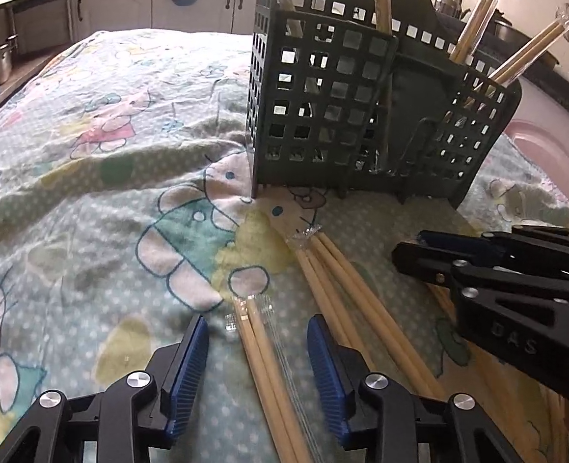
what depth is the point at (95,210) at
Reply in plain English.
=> The distance between the lens and the point at (95,210) is 145 mm.
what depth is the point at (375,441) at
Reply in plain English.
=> The distance between the lens and the point at (375,441) is 60 mm.
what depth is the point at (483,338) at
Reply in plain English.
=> The distance between the lens and the point at (483,338) is 89 mm.
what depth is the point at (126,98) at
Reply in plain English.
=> The distance between the lens and the point at (126,98) is 246 mm.
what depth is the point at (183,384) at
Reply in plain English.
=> The distance between the lens and the point at (183,384) is 77 mm.
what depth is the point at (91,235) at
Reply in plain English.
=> The distance between the lens and the point at (91,235) is 133 mm.
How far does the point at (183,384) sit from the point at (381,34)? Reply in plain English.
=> The point at (381,34) and the point at (183,384) sit about 168 mm from each other.
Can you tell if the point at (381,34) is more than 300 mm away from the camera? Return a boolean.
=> false
